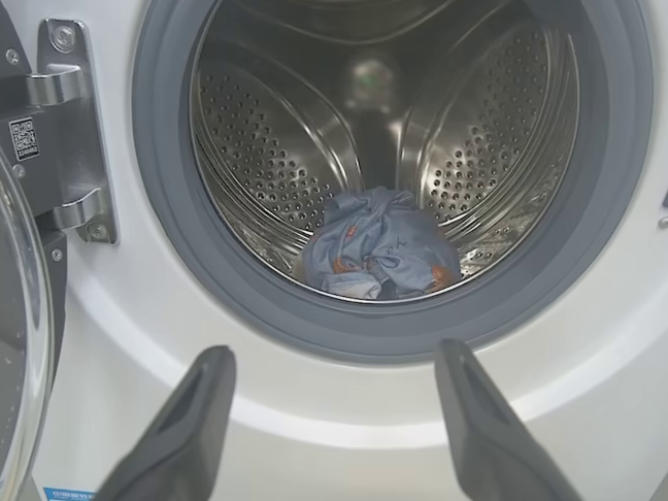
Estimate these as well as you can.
### Depth reading at the point at <467, 443>? Round it.
I'd say 0.08 m.

### Does the point at <471, 36> lie farther from the camera than the point at <240, 487>?
yes

### I'd like the distance from the camera to the point at <597, 440>. Round it.
0.42 m, roughly.

### How far is it from the point at <279, 380> over to the point at <534, 291>? Round it.
Estimated: 0.22 m.

